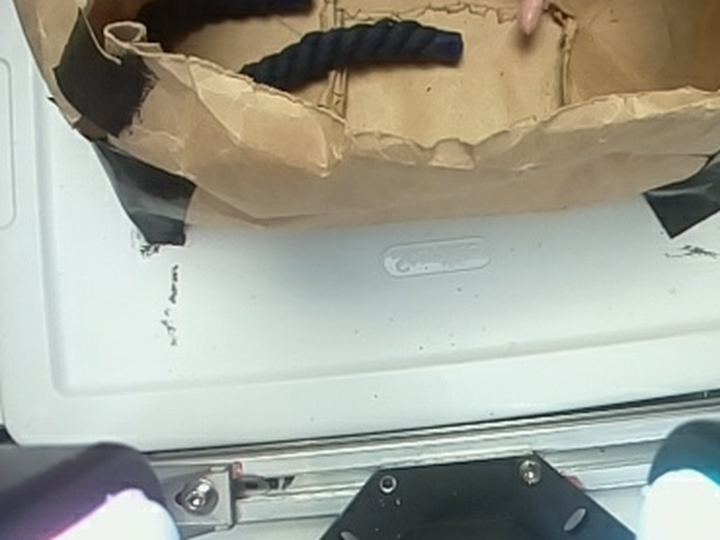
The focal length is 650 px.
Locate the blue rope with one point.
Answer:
(361, 49)

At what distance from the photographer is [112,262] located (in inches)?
11.93

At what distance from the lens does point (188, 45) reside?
0.309 meters

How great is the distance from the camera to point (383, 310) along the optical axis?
0.963ft

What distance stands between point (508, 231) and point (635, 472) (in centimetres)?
12.2

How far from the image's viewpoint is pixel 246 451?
0.295 meters

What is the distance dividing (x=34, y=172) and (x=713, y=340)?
0.326 m

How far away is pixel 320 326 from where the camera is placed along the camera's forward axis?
29.5cm

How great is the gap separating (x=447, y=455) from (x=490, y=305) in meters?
0.070

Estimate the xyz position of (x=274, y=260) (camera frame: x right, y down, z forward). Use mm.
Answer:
(-40, -4, 298)

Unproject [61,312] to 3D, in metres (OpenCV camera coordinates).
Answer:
(-0.140, 0.020, 0.303)

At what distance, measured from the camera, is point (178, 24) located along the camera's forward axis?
303mm

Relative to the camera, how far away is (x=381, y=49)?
29.3cm

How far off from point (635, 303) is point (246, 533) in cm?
20.5

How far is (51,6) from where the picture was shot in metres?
0.194
